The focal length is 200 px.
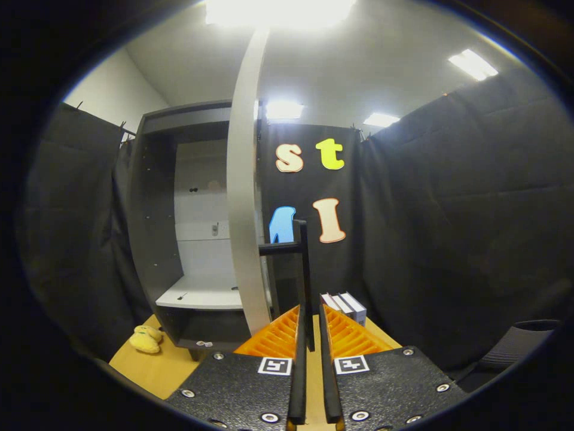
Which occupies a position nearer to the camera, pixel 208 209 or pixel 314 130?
pixel 208 209

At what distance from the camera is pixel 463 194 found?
61.8 centimetres

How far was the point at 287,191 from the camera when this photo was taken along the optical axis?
167.9 centimetres

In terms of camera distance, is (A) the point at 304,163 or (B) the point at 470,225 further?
(A) the point at 304,163

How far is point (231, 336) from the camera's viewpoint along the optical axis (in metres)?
0.518

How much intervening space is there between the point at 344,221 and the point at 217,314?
4.339 feet

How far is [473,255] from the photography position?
1.753 feet

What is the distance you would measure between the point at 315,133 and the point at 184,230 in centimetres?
168.1

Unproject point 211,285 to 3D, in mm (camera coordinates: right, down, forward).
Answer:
(-266, 266, 596)

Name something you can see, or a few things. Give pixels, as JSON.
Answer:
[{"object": "wooden table", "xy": [155, 368]}, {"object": "cabinet door", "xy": [245, 197]}, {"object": "seemingly plush yellow toy", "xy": [145, 339]}]

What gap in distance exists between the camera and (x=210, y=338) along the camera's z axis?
49.5cm

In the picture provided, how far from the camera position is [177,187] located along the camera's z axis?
68.7cm

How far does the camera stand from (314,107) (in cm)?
200.9

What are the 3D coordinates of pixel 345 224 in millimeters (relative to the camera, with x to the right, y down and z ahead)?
(502, 85, 1641)

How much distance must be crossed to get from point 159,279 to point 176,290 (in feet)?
0.236

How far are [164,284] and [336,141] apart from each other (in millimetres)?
1948

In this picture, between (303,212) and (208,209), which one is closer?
(208,209)

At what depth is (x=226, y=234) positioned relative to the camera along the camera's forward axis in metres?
0.718
